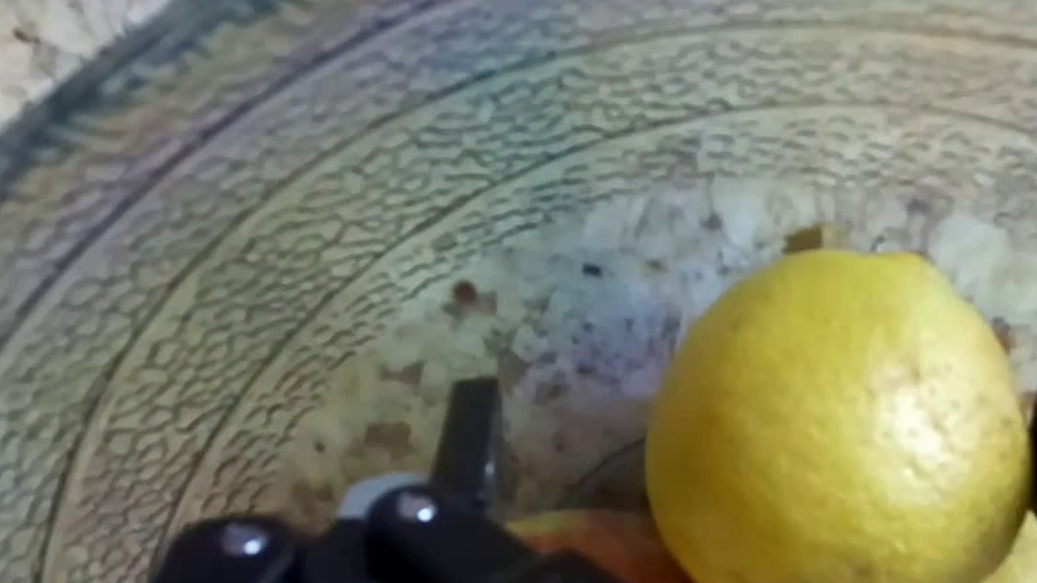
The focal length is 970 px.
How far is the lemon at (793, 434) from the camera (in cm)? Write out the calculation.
Real size ~ 5.7 cm
Endpoints: (648, 433), (1026, 437)
Size in pixels = sqrt((1026 - 648)**2 + (437 - 433)**2) = 378 px
Distance = focal length * real size / size in pixels = 970 * 5.7 / 378 = 14.6 cm
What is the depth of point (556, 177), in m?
0.195
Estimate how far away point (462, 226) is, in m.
0.197
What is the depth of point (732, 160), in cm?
19.5
